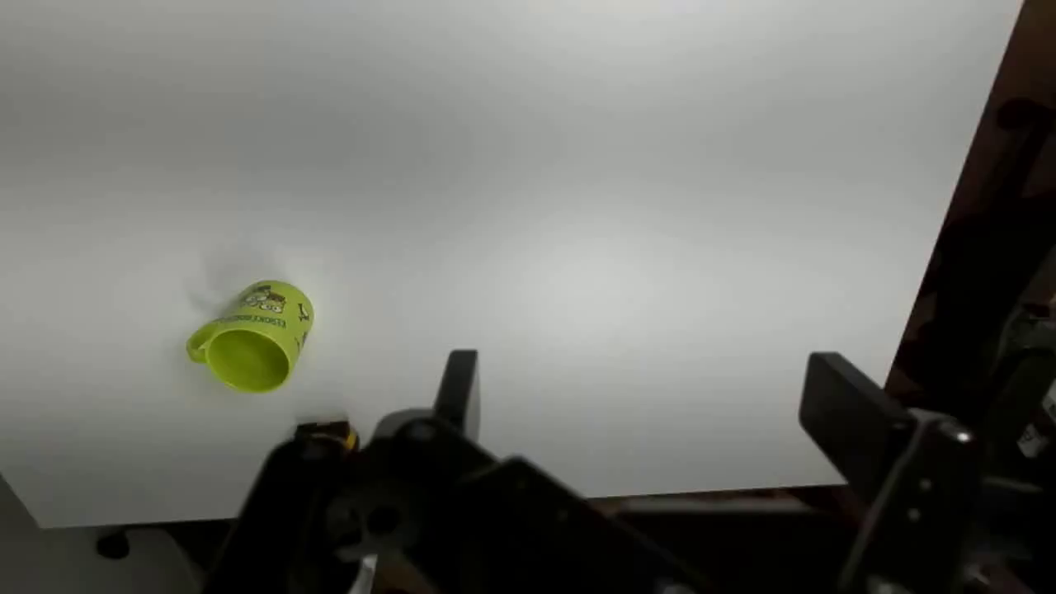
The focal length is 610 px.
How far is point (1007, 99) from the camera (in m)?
1.488
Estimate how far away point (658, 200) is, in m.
0.653
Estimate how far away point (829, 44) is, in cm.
57.4
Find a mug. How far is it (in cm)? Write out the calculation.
Pixel: (285, 317)
Edges: (221, 381), (292, 285)
Size in the image = sqrt((292 - 221)^2 + (381 - 285)^2) = 119 px
Physical size ≈ 12.5 cm
Depth = focal length * physical size / size in the image = 610 * 12.5 / 119 = 64.1 cm
